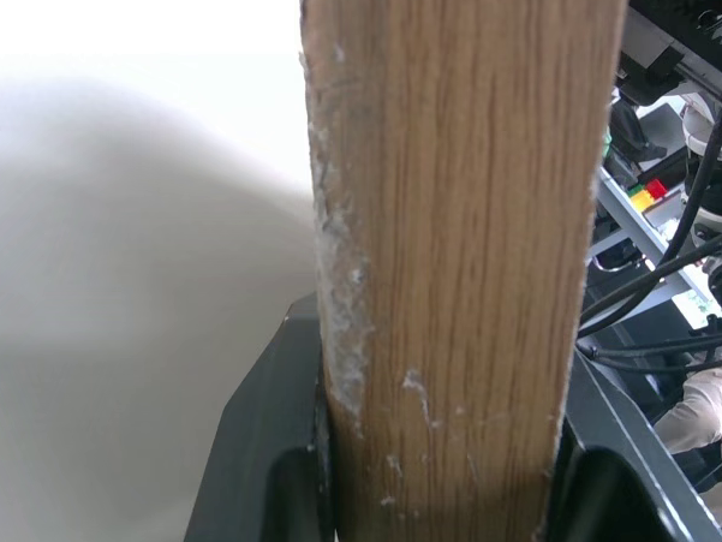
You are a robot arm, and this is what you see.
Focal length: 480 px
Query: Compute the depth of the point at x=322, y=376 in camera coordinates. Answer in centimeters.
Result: The point at x=322, y=376 sits about 6.7 centimeters away.
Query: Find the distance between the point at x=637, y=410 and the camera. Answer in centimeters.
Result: Roughly 6.6 centimeters.
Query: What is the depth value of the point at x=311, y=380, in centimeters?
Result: Estimated at 6.5 centimeters.
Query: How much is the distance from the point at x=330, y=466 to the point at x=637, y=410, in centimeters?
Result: 4.3 centimeters or so.
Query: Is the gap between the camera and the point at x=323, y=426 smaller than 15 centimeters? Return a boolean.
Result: true
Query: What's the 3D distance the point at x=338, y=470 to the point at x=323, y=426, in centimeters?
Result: Looks like 0.7 centimeters.
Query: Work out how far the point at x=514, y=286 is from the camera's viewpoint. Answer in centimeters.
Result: Roughly 5.6 centimeters from the viewpoint.
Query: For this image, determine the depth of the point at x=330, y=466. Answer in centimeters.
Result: About 6.3 centimeters.
